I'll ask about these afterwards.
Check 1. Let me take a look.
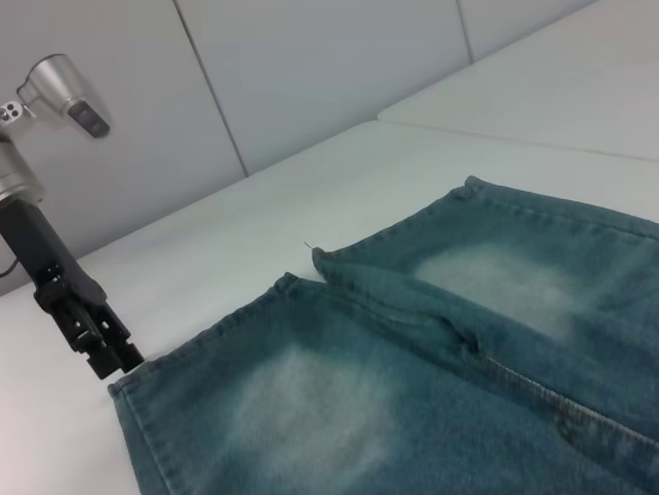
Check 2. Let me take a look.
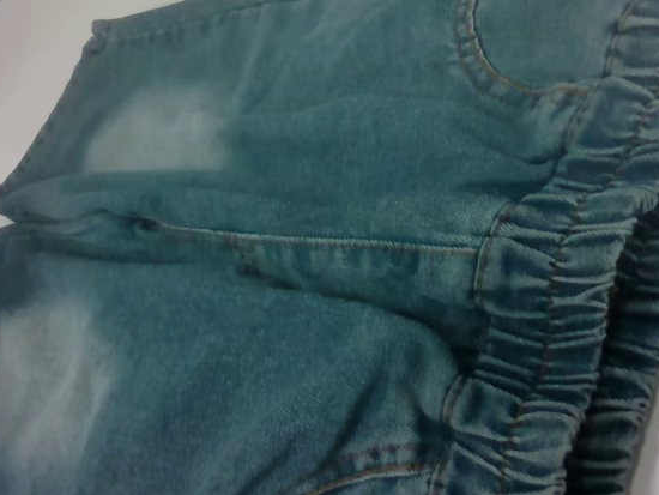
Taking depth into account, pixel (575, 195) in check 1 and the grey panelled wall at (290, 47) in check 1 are 48.3 cm apart.
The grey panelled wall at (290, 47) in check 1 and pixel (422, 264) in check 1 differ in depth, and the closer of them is pixel (422, 264) in check 1.
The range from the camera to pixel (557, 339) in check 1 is 43.2 cm.
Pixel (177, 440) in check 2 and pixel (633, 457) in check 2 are 18.5 cm apart.
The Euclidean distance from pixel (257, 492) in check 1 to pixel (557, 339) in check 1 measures 19.6 cm.
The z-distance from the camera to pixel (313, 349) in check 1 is 52.0 cm.
